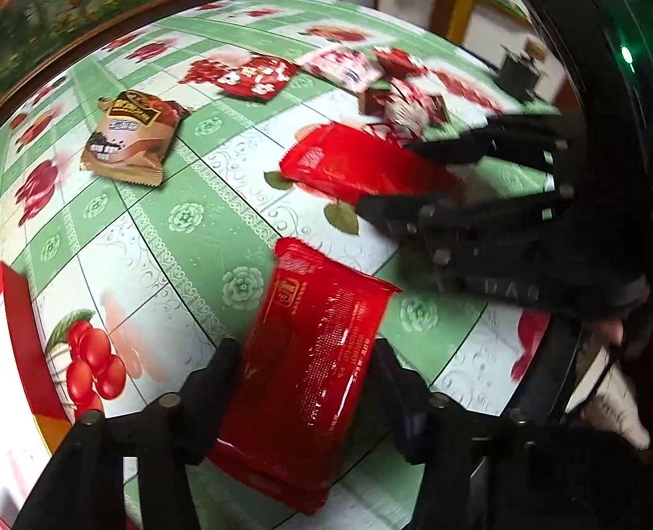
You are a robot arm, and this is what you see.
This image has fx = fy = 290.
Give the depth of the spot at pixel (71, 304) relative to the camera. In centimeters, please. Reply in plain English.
The depth of the spot at pixel (71, 304) is 12.0 cm.
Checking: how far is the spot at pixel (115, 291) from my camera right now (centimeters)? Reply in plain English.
The spot at pixel (115, 291) lies at roughly 12.8 cm from the camera.
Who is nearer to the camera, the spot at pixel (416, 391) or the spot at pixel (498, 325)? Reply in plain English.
Of the spot at pixel (498, 325) and the spot at pixel (416, 391), the one nearer the lens is the spot at pixel (416, 391).
